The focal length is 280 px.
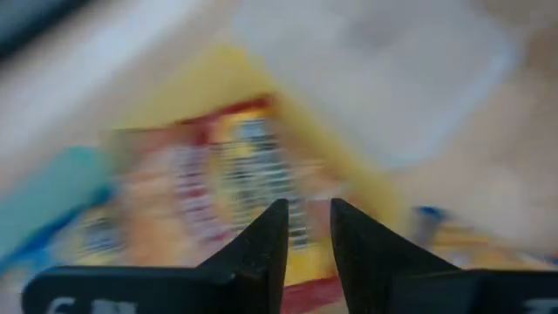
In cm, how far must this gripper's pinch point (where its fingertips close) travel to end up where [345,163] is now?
16.2

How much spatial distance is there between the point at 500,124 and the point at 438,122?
0.056m

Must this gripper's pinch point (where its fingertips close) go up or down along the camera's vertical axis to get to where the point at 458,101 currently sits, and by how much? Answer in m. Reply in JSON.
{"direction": "up", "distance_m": 0.076}

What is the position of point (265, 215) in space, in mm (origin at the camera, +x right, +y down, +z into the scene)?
(-5, 17, 89)

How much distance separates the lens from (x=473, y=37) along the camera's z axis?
290 millimetres

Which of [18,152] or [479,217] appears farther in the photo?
[18,152]

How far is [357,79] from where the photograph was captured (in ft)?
0.944

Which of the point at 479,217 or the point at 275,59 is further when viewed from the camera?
the point at 275,59

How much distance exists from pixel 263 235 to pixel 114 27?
379mm

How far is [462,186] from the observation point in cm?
24.8

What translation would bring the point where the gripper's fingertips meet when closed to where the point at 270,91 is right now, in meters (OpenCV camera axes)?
(-0.021, -0.090, 0.181)

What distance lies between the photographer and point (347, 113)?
0.911ft

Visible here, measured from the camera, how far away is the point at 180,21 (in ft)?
1.093

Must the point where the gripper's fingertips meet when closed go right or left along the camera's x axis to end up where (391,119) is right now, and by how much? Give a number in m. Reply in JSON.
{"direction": "right", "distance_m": 0.097}

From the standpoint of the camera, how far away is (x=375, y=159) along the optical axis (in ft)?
0.858

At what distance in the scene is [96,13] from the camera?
0.347 m

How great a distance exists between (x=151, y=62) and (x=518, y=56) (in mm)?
388

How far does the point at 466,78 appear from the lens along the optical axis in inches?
10.96

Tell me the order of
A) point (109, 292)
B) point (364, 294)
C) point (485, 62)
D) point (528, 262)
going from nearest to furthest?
point (109, 292) → point (364, 294) → point (528, 262) → point (485, 62)

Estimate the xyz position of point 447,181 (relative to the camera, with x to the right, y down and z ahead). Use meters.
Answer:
(0.149, 0.019, 0.251)

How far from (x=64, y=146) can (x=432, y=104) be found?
38.0cm

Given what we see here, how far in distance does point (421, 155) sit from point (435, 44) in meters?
0.126

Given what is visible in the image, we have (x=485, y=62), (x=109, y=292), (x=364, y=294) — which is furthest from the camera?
(x=485, y=62)

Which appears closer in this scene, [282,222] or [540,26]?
[282,222]

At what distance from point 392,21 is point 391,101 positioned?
0.099 m

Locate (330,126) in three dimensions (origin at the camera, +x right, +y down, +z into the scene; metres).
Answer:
(0.048, -0.033, 0.275)

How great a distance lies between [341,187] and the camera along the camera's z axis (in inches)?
10.08
